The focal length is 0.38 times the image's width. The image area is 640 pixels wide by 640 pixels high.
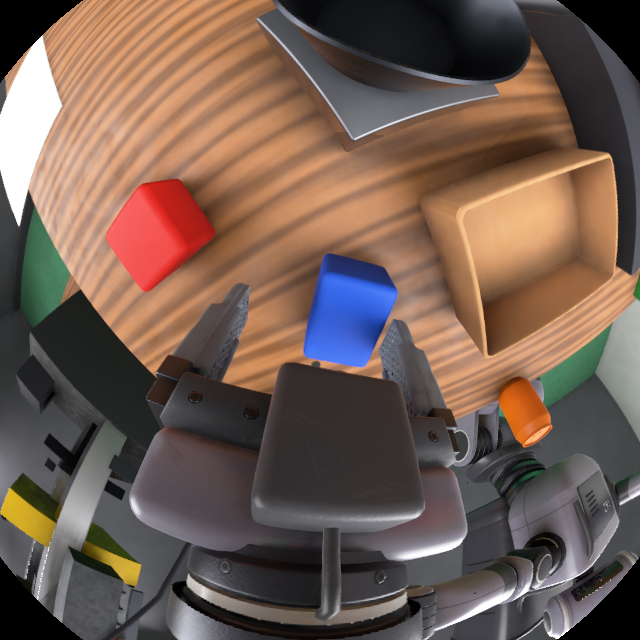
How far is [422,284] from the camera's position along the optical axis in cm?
18.6

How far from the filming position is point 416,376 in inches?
4.36

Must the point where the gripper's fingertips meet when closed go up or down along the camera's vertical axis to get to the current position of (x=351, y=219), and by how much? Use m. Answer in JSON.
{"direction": "up", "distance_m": 0.072}

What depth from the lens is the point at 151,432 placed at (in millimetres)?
925

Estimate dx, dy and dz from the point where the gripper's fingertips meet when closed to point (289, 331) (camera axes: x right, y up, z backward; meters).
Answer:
(-0.027, -0.011, -0.059)

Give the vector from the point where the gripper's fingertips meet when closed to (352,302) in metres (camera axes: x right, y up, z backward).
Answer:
(0.021, 0.010, 0.011)

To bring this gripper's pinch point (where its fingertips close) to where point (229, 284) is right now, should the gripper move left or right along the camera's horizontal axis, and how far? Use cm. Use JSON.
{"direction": "left", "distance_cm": 7.6}

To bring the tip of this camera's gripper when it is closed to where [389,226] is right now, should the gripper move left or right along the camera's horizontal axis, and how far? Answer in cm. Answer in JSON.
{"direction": "right", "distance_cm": 5.2}

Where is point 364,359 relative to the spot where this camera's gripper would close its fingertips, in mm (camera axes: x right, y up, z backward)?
(33, -29, -14)

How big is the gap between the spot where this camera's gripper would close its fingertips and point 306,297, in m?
0.044

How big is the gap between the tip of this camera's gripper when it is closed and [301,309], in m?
0.049

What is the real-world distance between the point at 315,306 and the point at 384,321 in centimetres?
4.6

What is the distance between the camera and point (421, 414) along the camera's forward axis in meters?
0.094

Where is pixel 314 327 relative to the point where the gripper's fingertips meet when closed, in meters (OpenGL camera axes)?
(-0.003, -0.005, -0.001)

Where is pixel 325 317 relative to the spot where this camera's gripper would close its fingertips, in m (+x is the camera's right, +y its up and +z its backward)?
(0.004, 0.001, 0.004)

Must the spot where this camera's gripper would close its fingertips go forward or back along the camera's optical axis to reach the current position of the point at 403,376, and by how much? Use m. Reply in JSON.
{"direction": "back", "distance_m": 0.038}

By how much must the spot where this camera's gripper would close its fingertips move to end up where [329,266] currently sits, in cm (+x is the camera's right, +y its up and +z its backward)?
(0.7, 3.3, 1.0)

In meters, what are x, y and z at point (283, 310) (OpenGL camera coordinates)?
(-0.031, 0.008, -0.205)

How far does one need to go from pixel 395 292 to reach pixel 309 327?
0.062m

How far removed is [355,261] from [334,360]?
7.4cm
